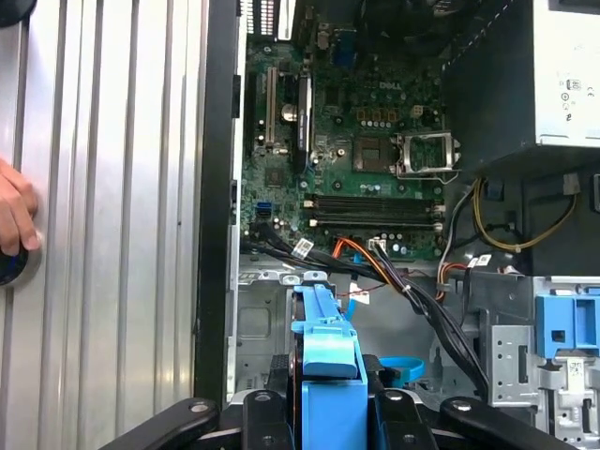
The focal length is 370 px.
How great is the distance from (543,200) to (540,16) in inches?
7.83

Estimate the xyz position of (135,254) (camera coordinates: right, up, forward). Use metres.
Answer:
(-0.181, -0.028, 0.414)

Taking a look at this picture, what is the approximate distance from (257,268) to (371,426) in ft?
0.946

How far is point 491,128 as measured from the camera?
1.158 feet

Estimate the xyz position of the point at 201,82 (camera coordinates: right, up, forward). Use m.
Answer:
(-0.113, 0.172, 0.433)

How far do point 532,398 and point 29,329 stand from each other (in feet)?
1.588

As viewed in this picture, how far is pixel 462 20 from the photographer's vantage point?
0.333 meters

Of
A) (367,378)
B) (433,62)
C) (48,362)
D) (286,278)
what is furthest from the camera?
(433,62)

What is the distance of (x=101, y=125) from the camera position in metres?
0.420

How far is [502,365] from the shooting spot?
27.8 centimetres

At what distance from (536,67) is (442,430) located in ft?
1.013

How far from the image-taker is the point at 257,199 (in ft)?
1.349

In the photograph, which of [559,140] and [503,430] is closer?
[503,430]

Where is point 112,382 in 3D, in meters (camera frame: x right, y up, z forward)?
(-0.202, -0.167, 0.402)

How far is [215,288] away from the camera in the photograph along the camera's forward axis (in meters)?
0.250

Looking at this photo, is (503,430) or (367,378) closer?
(503,430)

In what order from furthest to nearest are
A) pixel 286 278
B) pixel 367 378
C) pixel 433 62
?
pixel 433 62 > pixel 286 278 > pixel 367 378

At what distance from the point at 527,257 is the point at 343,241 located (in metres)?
0.223

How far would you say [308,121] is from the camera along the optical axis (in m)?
0.352

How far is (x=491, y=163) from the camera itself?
35.9 centimetres

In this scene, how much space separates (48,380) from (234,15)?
1.342ft

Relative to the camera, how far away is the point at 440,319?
0.343 meters

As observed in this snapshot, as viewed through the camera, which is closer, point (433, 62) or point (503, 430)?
point (503, 430)
